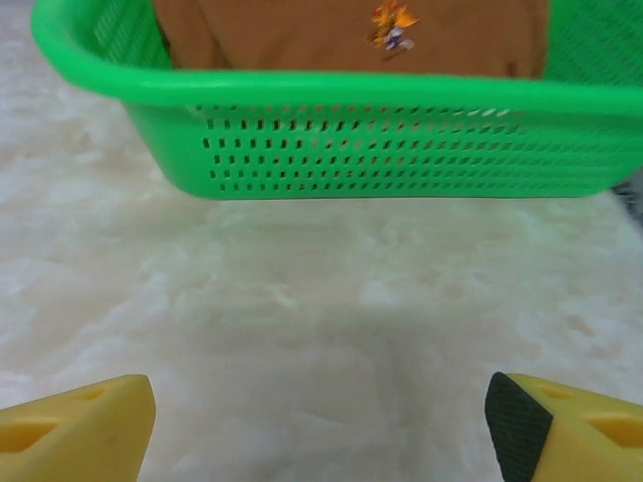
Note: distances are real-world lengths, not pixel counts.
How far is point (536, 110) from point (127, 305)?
20.7 centimetres

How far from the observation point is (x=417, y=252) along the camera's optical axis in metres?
0.230

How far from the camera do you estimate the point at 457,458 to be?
0.536ft

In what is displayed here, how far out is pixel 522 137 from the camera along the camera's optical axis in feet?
0.652

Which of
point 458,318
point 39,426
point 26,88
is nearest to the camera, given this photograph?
point 39,426

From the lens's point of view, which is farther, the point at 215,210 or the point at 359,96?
the point at 215,210

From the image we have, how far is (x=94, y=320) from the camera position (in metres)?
0.185

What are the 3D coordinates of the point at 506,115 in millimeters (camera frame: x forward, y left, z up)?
(182, -86, 60)

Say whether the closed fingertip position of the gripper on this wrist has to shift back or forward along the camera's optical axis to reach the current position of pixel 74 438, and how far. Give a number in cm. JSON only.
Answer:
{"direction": "back", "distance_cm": 2.8}

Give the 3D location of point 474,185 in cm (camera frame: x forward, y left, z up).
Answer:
(24.5, -9.5, 3.7)

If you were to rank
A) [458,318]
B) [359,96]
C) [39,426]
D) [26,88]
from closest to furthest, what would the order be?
[39,426]
[359,96]
[458,318]
[26,88]

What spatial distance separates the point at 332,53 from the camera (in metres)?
0.207

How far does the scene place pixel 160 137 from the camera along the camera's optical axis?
180mm

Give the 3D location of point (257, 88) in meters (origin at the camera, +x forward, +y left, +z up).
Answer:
(0.146, 0.024, 0.058)

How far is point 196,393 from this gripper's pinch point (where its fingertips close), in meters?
0.098

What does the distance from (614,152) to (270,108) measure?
193 millimetres

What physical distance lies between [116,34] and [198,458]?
0.208 meters

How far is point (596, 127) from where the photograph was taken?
19.5 centimetres

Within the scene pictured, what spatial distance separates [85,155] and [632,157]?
1.097ft

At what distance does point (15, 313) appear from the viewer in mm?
183

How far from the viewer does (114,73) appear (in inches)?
5.61

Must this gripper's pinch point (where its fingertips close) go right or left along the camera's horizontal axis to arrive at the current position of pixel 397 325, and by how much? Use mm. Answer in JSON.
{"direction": "right", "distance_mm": 38}

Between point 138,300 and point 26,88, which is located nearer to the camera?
point 138,300

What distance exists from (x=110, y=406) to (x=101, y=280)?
142 mm

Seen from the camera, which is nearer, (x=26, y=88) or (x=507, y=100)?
(x=507, y=100)

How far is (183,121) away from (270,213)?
0.083 metres

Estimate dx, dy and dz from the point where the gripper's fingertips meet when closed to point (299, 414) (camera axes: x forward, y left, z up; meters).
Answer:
(0.075, 0.010, -0.037)
